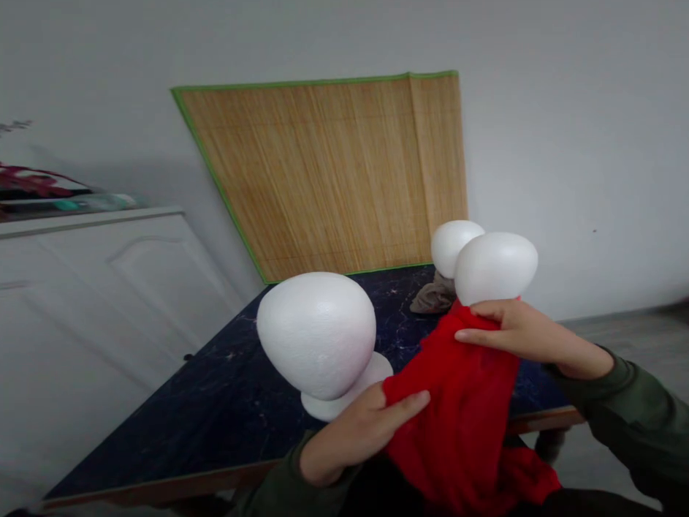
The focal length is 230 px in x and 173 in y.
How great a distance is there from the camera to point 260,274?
3.526 feet

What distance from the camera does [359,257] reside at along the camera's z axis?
95.6 centimetres

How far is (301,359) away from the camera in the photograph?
0.293 metres

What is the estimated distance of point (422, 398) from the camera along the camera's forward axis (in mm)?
189

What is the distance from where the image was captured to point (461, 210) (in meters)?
0.827

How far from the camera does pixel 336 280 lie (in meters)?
0.357

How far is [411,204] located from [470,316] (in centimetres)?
73.2

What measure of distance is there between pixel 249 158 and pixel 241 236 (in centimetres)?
34.2

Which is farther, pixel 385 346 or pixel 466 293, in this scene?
pixel 385 346

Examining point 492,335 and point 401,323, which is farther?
point 401,323

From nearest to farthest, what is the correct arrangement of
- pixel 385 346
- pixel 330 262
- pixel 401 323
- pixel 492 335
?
pixel 492 335, pixel 385 346, pixel 401 323, pixel 330 262

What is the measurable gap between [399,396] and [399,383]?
13mm

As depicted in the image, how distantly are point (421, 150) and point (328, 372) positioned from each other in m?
0.873

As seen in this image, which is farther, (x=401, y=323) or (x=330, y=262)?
(x=330, y=262)

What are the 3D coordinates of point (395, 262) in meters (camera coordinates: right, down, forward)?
(0.209, 0.022, 0.948)

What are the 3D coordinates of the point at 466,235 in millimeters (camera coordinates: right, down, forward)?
(322, -86, 563)

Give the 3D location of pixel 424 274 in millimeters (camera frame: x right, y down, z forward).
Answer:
(301, 82, 831)

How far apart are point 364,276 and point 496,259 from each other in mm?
653

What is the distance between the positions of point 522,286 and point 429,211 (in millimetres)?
563

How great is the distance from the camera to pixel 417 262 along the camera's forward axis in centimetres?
93.1

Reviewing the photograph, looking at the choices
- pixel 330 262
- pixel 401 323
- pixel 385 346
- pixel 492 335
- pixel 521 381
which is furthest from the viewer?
pixel 330 262

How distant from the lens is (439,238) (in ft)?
1.952

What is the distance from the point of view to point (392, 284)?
0.816 meters
